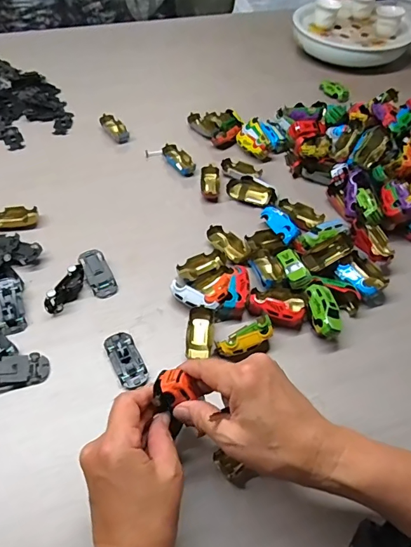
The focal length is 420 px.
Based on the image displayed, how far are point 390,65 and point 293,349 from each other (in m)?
0.766

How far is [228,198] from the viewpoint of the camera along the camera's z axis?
2.031 ft

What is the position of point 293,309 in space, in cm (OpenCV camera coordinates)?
(10.2, 4.3, 48.9)

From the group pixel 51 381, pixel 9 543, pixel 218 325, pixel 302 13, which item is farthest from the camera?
pixel 302 13

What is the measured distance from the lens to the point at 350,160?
61.1 centimetres

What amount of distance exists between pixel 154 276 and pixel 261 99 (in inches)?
19.86

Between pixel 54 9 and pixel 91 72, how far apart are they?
141.8 centimetres

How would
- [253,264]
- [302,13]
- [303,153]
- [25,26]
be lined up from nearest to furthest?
[253,264] → [303,153] → [302,13] → [25,26]

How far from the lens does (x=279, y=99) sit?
32.85 inches

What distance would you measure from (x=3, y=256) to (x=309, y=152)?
44.6 cm

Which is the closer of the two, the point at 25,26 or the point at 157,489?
the point at 157,489

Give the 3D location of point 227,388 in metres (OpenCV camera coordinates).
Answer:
(0.016, 0.085, 0.307)

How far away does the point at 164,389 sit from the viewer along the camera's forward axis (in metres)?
0.340

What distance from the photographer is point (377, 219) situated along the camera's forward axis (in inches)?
21.43

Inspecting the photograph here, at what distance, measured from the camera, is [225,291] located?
47.6cm

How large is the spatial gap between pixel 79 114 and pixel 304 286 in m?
0.514

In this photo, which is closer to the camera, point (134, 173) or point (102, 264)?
point (102, 264)

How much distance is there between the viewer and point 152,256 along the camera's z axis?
54.5 centimetres

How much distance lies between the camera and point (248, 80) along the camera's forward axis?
880 millimetres

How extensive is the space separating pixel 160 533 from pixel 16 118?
0.695 metres

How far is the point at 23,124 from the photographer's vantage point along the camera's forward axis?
716 mm

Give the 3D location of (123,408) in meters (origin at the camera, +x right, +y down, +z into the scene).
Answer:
(-0.061, 0.101, 0.306)

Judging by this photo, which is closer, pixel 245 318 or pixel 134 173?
pixel 245 318
